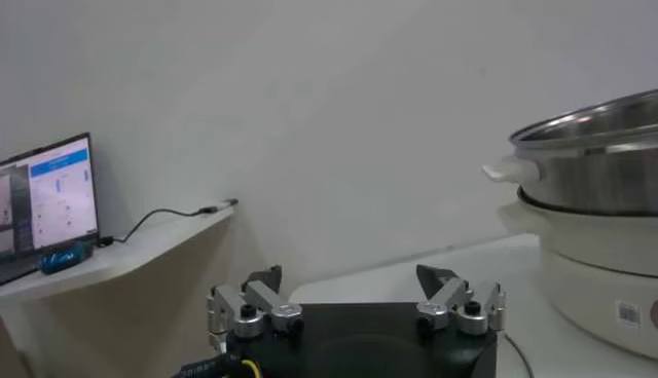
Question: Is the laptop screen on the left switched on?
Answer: Yes, the laptop screen is lit up.

Question: Estimate how far from the lens the lit monitor at (x=46, y=200) is. In centimetres, please.
Answer: 74.9cm

Question: camera to the steel steamer at (x=607, y=175) distance pls
In centimetres, please.
Answer: 28.2cm

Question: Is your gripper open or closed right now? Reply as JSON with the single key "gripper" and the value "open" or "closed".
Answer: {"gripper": "open"}

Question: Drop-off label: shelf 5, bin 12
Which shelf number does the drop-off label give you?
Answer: Shelf 5

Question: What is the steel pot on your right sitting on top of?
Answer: A round white base

